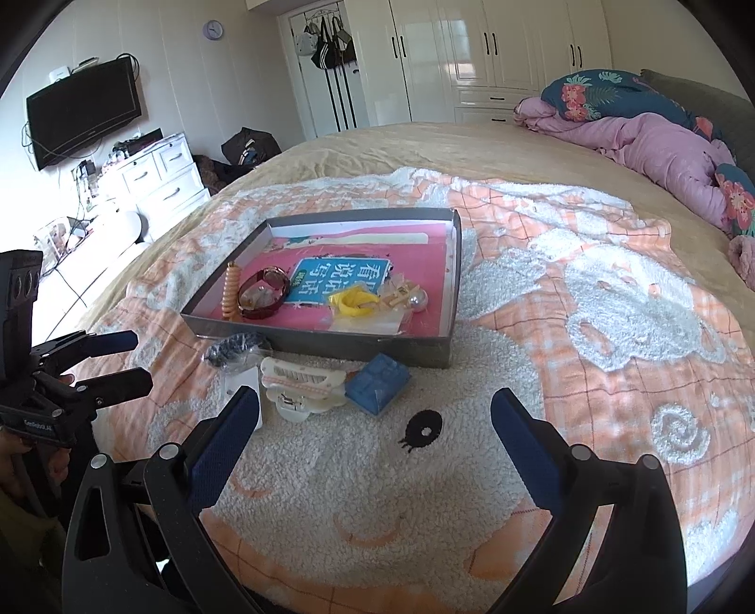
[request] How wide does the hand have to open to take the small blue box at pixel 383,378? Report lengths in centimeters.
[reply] 4.3
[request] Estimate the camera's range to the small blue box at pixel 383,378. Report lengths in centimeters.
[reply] 20.6
